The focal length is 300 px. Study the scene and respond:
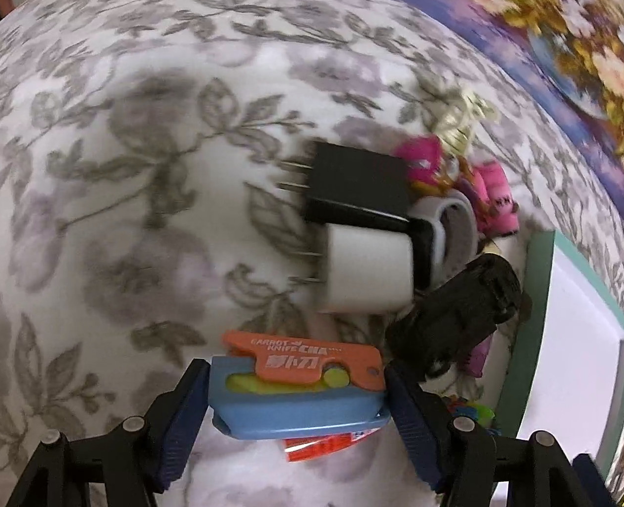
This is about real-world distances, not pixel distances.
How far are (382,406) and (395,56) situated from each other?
0.286 meters

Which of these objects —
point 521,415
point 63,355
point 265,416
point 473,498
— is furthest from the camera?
point 521,415

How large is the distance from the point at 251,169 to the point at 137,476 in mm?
157

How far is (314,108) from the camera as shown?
0.632ft

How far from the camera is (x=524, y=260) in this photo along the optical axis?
20.6cm

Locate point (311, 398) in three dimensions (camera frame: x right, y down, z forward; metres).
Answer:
(0.000, 0.050, 0.096)

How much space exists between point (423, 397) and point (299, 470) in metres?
0.092

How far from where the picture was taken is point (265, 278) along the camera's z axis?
6.03 inches

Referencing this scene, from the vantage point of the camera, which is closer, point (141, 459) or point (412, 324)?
point (141, 459)

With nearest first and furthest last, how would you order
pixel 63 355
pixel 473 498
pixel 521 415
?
1. pixel 473 498
2. pixel 63 355
3. pixel 521 415

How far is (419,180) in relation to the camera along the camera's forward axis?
0.166 meters

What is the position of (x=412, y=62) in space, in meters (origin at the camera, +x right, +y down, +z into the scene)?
(0.098, -0.186, 0.239)

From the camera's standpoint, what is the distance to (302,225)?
0.545 feet

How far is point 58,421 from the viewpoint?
0.102 metres

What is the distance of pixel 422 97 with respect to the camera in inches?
8.85

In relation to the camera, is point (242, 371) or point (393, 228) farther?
point (393, 228)

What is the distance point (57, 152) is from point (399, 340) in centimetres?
23.7

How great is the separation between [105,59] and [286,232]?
20.8cm

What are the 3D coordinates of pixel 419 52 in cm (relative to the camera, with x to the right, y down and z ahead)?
(11.3, -21.2, 25.1)

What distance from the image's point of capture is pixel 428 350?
0.404 feet

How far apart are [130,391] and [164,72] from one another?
8.27 inches

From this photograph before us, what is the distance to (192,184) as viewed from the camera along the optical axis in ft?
0.517
